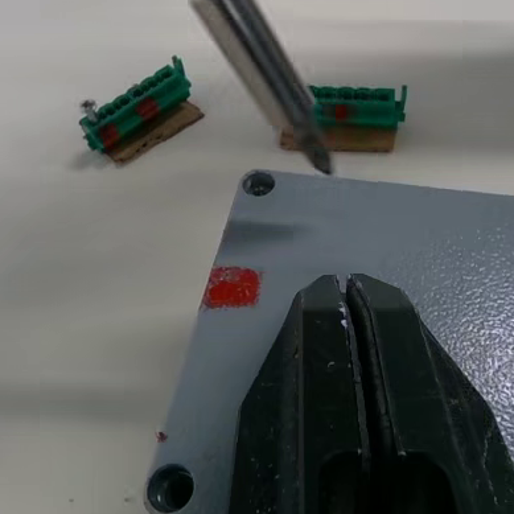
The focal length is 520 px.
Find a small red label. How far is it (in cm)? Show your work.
Position in the image: (233, 286)
Opposite edges: (206, 288), (259, 288)
Size in the image = 259 − 206 = 53 px
Physical size ≈ 1.1 cm
Depth = focal length × physical size / size in the image = 520 × 1.1 / 53 = 10.8 cm
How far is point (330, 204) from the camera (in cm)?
11.6
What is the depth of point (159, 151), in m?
0.202
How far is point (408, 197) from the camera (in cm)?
11.7
